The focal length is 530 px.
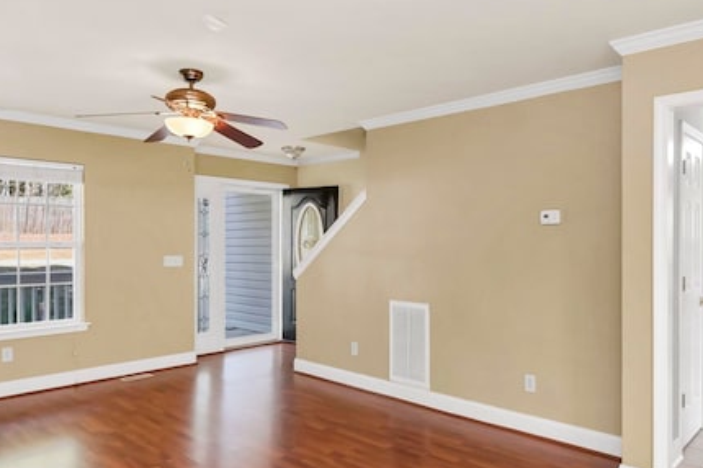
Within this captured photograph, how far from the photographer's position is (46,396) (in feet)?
16.2

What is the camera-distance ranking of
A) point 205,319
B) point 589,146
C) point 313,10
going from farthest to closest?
1. point 205,319
2. point 589,146
3. point 313,10

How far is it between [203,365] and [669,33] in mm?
5409

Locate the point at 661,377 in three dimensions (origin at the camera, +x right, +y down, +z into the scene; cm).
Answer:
(173, 80, 295)

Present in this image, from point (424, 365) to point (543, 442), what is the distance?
121cm

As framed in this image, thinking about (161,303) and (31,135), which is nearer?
(31,135)

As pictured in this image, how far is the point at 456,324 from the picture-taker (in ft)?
14.7

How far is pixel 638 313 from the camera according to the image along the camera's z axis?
3046mm

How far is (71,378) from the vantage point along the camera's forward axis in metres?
5.31

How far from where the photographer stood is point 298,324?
597cm

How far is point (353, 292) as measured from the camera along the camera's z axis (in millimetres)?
5399

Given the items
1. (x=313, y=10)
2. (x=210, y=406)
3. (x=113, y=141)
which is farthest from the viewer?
(x=113, y=141)

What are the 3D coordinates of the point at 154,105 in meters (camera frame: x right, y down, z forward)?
(-1.72, -1.12, 4.74)

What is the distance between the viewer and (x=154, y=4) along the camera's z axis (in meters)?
2.70

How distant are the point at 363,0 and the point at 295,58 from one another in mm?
911

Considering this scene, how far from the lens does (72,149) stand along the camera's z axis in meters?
5.36

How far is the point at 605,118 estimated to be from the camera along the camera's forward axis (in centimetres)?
366

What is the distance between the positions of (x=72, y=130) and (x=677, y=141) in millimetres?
5207

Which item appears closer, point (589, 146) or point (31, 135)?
point (589, 146)

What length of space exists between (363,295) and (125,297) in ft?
8.43

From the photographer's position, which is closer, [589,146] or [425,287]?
[589,146]

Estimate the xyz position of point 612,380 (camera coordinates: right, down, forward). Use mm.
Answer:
(1771, 995, 3583)

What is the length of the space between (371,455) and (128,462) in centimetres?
159
